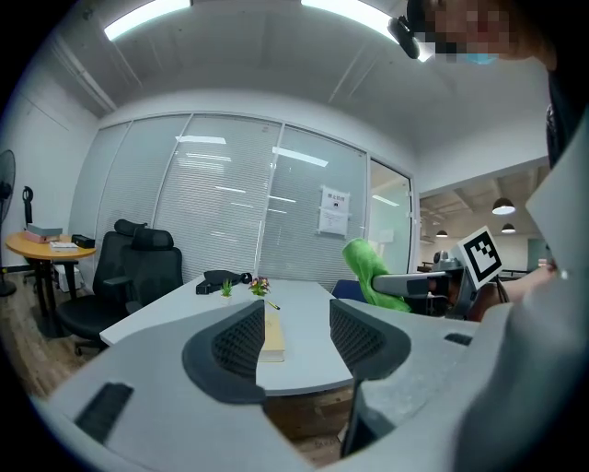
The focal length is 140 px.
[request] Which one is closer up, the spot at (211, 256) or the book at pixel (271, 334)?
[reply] The book at pixel (271, 334)
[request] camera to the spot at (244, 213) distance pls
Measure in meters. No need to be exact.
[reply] 1.19 meters
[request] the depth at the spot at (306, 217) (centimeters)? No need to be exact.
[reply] 133 centimeters
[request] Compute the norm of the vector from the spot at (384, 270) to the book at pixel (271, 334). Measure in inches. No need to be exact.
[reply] 15 inches
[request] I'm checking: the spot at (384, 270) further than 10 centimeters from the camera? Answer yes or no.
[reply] Yes
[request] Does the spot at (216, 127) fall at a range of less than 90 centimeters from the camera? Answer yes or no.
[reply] No
